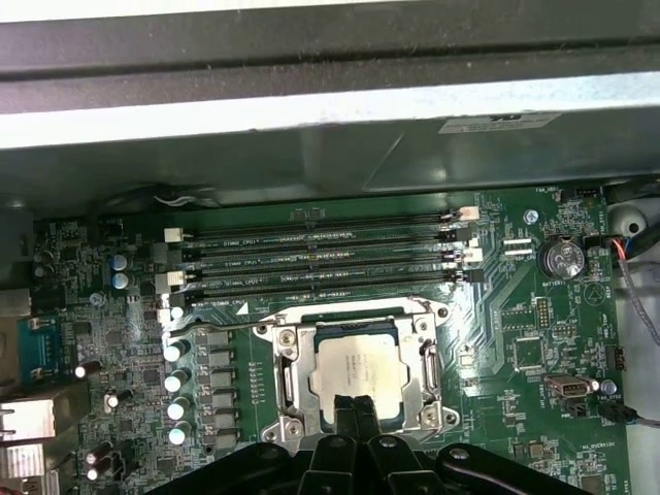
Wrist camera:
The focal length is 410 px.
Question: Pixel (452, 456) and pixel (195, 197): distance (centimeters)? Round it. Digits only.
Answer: 15

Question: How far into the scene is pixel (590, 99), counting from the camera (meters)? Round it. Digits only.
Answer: 0.07

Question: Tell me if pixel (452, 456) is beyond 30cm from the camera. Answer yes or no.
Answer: no

